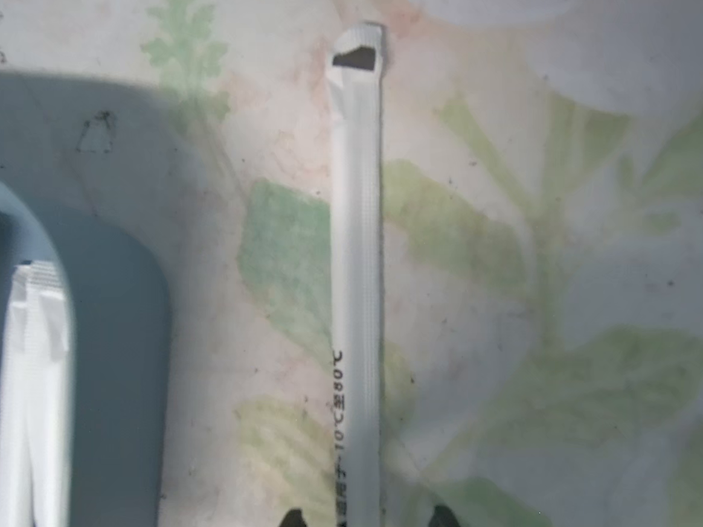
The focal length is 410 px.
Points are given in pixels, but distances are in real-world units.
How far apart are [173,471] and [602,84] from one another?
5.85 inches

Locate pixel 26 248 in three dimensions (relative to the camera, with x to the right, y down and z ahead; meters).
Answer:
(-0.087, -0.003, 0.110)

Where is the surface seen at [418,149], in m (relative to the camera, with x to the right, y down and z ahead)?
(0.017, -0.027, 0.106)

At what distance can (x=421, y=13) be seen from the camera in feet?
0.35

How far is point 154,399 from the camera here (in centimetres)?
10.7

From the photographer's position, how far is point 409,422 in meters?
0.11

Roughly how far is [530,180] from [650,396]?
60 mm

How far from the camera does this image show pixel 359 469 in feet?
0.35

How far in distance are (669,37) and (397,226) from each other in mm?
77

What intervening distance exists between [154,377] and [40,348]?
0.105ft

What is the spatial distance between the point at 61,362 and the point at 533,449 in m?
0.13

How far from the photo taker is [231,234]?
0.365 feet

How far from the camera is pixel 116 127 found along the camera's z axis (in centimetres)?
11.4

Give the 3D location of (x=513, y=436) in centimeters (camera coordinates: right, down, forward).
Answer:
(4.3, 4.3, 10.4)

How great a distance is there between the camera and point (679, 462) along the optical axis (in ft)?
0.33

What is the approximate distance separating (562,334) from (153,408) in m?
0.11

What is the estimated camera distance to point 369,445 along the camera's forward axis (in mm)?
108

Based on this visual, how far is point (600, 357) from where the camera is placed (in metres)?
0.10
